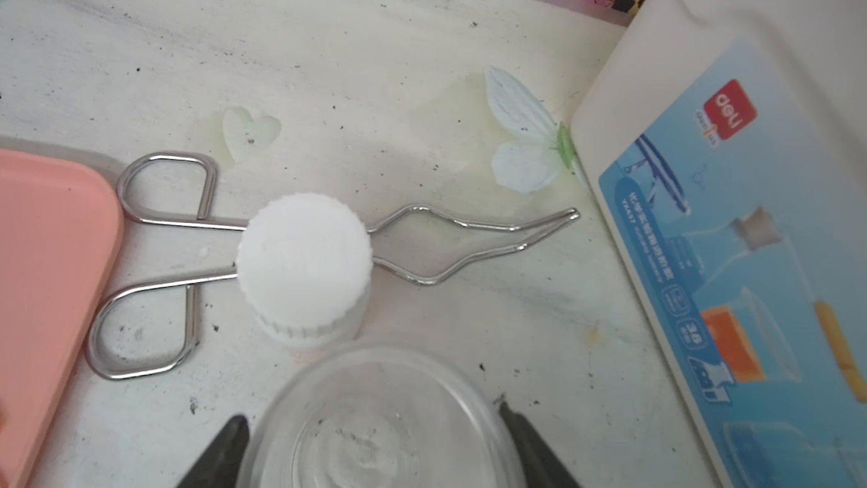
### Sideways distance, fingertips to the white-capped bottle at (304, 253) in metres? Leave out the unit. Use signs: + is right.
-0.023

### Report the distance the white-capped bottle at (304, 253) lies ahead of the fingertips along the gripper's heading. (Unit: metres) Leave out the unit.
0.045

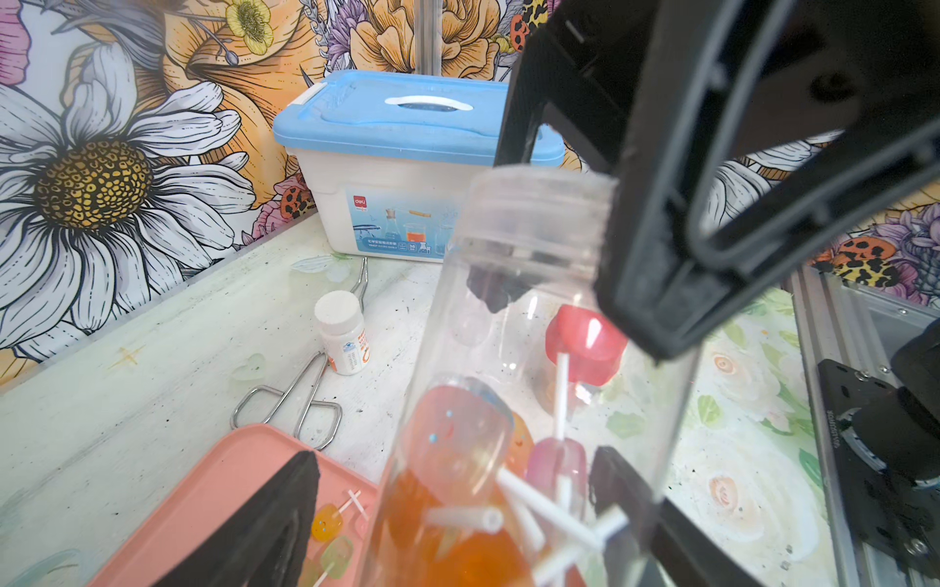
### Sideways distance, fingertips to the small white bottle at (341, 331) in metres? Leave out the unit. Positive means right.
-0.115

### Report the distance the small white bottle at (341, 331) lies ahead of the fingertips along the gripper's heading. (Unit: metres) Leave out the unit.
0.204

